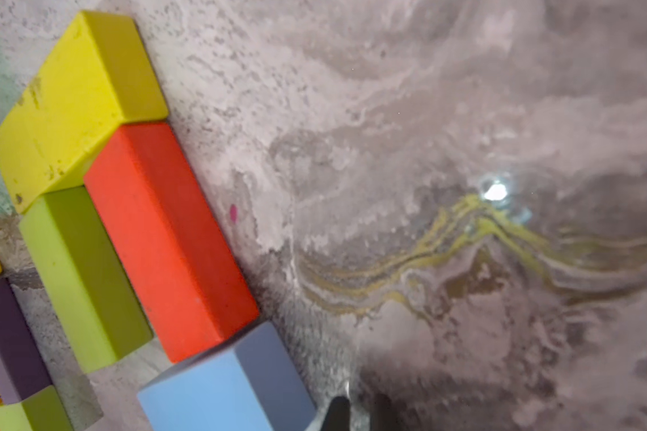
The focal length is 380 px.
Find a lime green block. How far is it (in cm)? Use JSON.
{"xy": [70, 246], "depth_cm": 13.4}
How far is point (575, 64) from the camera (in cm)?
6.1
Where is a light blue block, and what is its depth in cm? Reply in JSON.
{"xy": [228, 407], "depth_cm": 10.3}
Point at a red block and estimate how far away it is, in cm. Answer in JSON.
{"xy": [142, 185], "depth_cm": 10.0}
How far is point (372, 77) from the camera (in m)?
0.08
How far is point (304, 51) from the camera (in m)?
0.09
